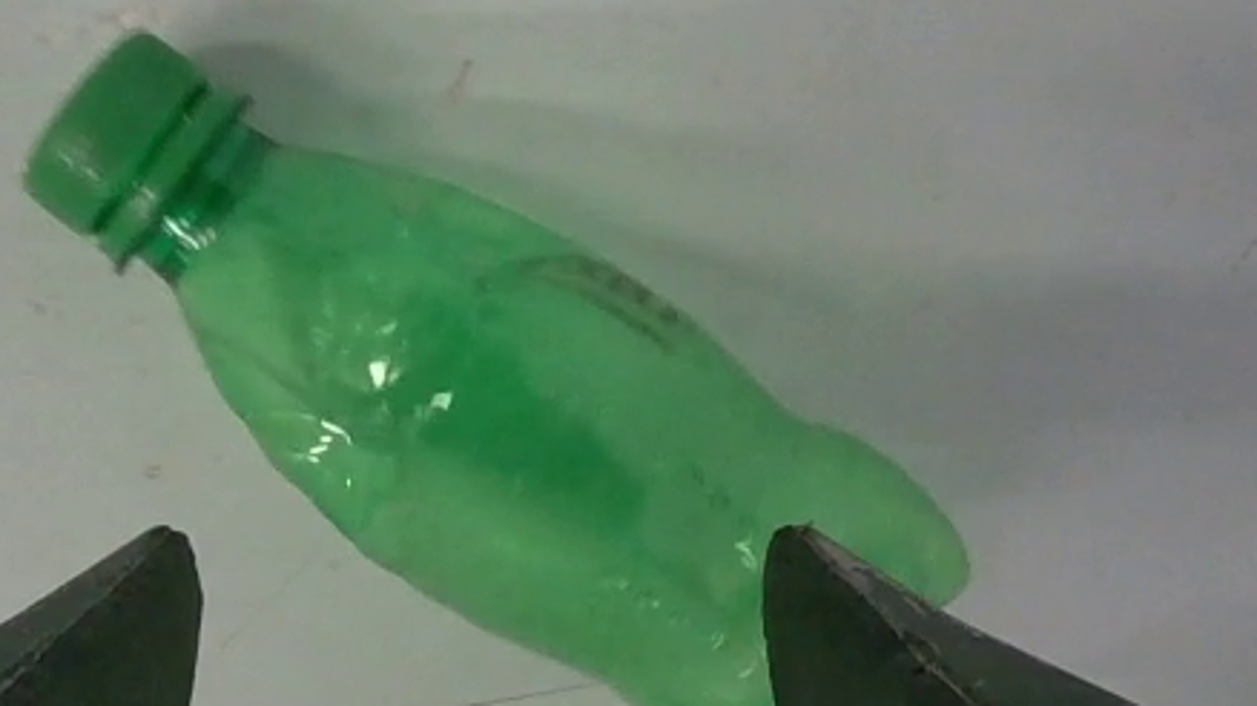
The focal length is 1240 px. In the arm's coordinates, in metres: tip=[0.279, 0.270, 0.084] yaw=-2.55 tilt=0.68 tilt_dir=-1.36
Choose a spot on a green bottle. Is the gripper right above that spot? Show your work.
Green bottle: at (518, 429)
Going straight down, the gripper lands at: (416, 474)
Error right in the picture: about 0.014 m
Error up in the picture: about 0.007 m
Picture right, in the arm's axes = (cos(yaw), sin(yaw)) = (cos(-2.55), sin(-2.55)) = (-0.830, -0.558)
Picture up, in the arm's axes = (-sin(yaw), cos(yaw)) = (0.558, -0.830)
Move = error right * picture right + error up * picture up = 0.014 * (-0.830, -0.558) + 0.007 * (0.558, -0.830) = (-0.008, -0.014) m
New position = tip + move = (0.279, 0.270) + (-0.008, -0.014) = (0.271, 0.256) m
Length of the move = sqrt((-0.008)^2 + (-0.014)^2) = 0.016 m
Lined up (within 0.02 m)? 0.016 < 0.02, so yes
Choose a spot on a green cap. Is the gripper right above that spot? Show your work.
Green cap: at (110, 127)
Going straight down, the gripper lands at: (416, 474)
Error right in the picture: about -0.038 m
Error up in the picture: about 0.050 m
Picture right, in the arm's axes = (cos(yaw), sin(yaw)) = (cos(-2.55), sin(-2.55)) = (-0.830, -0.558)
Picture up, in the arm's axes = (-sin(yaw), cos(yaw)) = (0.558, -0.830)
Move = error right * picture right + error up * picture up = -0.038 * (-0.830, -0.558) + 0.050 * (0.558, -0.830) = (0.059, -0.020) m
New position = tip + move = (0.279, 0.270) + (0.059, -0.020) = (0.338, 0.250) m
Length of the move = sqrt(0.059^2 + (-0.020)^2) = 0.062 m
Lined up (within 0.02 m)? 0.062 >= 0.02, so no
